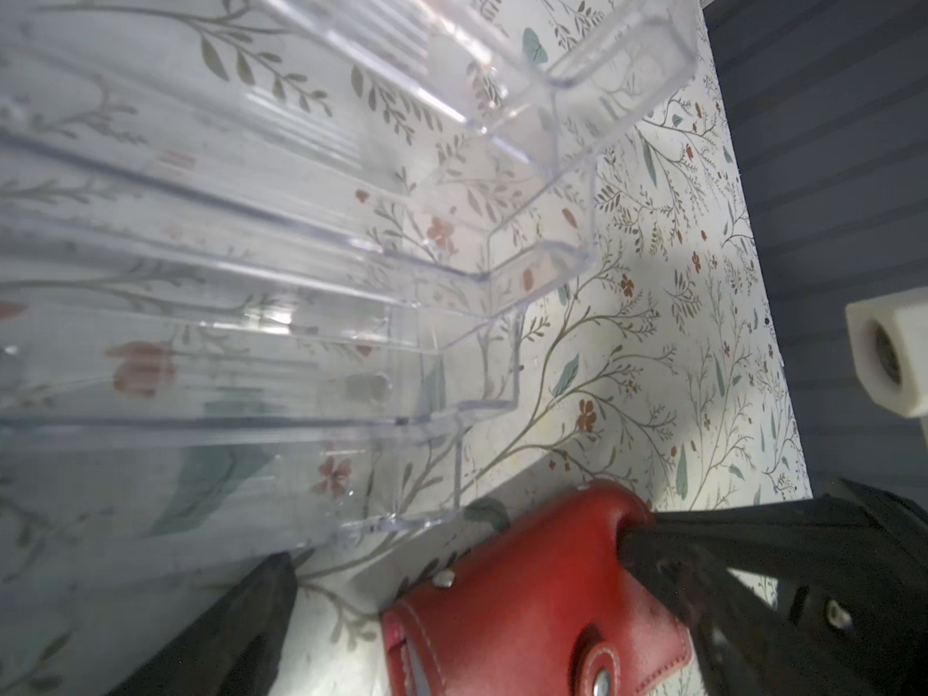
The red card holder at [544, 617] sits 4.5 in from the camera.
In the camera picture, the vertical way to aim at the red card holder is down.
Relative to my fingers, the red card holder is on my right.
